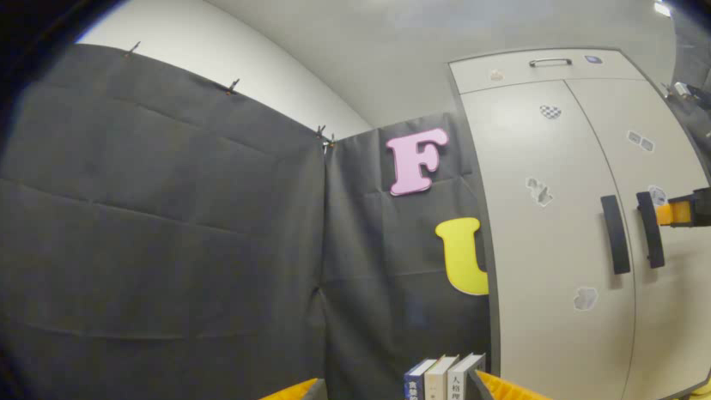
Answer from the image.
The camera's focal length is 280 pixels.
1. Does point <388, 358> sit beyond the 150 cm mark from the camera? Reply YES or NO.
NO
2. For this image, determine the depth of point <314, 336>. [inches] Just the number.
40.5
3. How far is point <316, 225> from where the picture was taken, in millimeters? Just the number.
1263
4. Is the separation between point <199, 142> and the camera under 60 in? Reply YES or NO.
YES
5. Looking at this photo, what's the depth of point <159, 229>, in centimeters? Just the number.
74.7
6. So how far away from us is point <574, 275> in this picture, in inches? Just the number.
14.2
